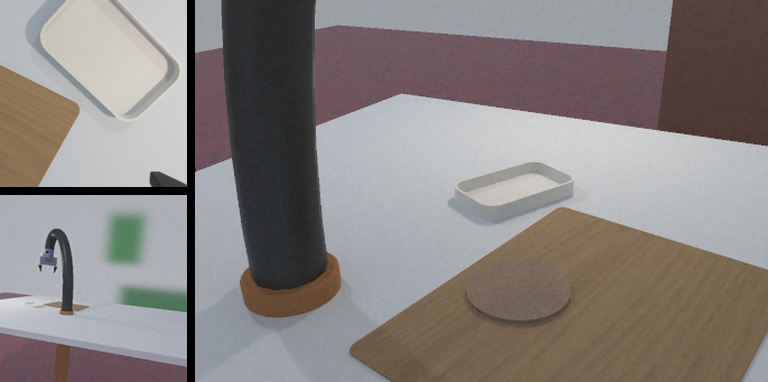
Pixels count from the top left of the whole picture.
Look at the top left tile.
Input: Quick sanity check: is the tray closer than 50 cm to the end effector tips? Yes or no?
Output: Yes
